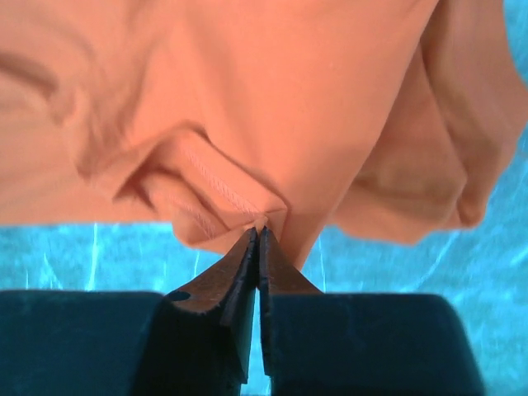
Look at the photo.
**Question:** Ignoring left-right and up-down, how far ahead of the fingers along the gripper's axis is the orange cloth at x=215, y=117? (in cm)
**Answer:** 5.9 cm in the pointing direction.

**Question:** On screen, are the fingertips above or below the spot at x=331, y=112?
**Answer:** In the image, the fingertips are below the spot at x=331, y=112.

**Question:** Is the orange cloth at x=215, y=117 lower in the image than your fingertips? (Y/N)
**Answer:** N.

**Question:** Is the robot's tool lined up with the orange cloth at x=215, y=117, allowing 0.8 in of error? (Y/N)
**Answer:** N

